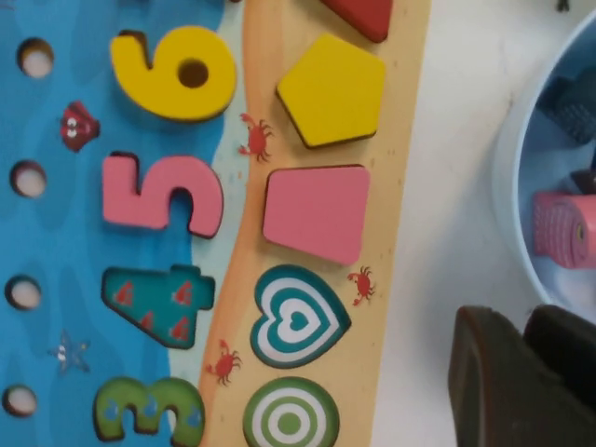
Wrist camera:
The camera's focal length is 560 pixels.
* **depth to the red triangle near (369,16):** 7 in
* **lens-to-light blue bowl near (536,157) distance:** 8 in
